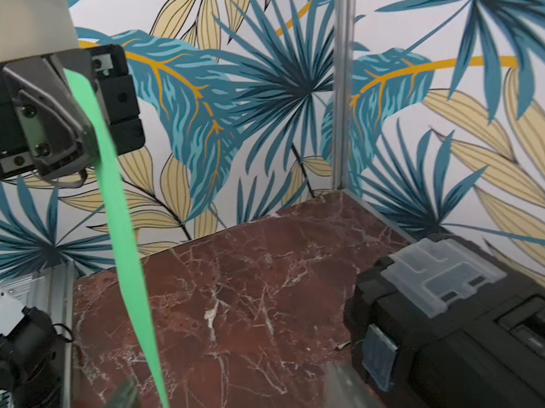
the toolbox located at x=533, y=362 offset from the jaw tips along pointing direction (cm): 18.4
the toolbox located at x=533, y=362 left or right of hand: right
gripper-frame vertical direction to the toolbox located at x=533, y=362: down
